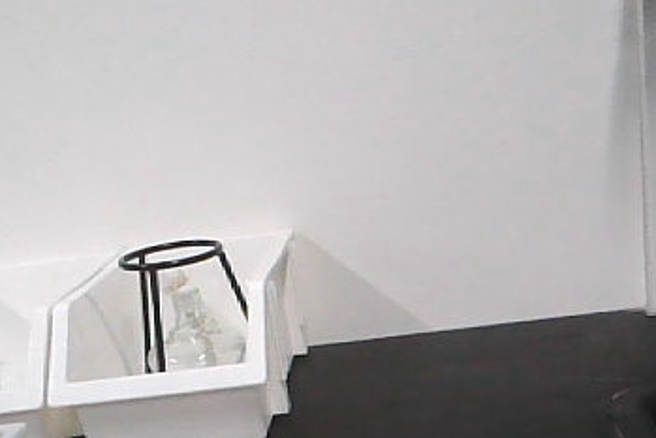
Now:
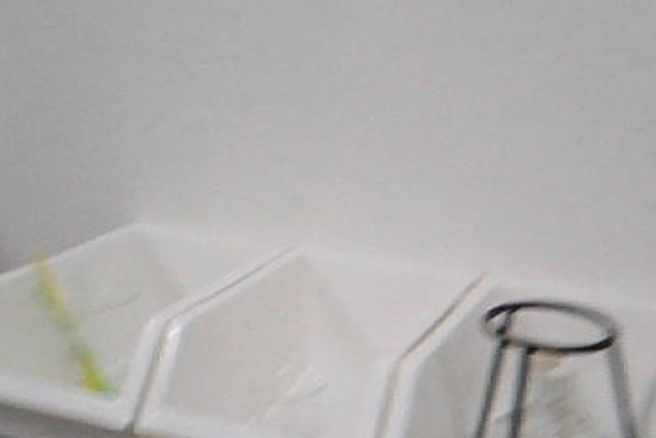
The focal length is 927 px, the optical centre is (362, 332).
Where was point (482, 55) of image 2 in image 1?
[70, 71]
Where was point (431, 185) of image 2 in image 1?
[60, 186]
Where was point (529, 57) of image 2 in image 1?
[107, 65]
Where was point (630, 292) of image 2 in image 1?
[241, 234]
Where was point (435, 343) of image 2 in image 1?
[81, 292]
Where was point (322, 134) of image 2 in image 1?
out of view
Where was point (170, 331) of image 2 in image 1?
out of view
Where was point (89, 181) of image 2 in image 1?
out of view
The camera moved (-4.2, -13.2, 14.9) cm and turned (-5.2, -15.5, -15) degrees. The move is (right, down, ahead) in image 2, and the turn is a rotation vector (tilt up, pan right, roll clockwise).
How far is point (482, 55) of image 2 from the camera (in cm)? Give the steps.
Same point in image 1: (70, 71)
Lens distortion: small
With the camera's turn undone = (70, 71) rotated by (5.2, 15.5, 15) degrees = (409, -45)
Shift in y = -45 - 55 = -100 px
Pixels from centre = -45 - 332 = -377 px
Depth = (focal length * move down - pixels from centre * move ahead) / shift = (927 * (-13.2) - (-377) * 14.9) / (-100) = (-12236.4 - (-5617.3)) / (-100) = -6619.1 / (-100) = 66.2 cm
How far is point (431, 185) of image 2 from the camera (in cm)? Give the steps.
Same point in image 1: (60, 186)
Lens distortion: small
With the camera's turn undone = (60, 186) rotated by (5.2, 15.5, 15) degrees = (372, 67)
Shift in y = 67 - 185 = -118 px
Pixels from centre = 67 - 332 = -265 px
Depth = (focal length * move down - pixels from centre * move ahead) / shift = (927 * (-13.2) - (-265) * 14.9) / (-118) = (-12236.4 - (-3948.5)) / (-118) = -8287.9 / (-118) = 70.2 cm
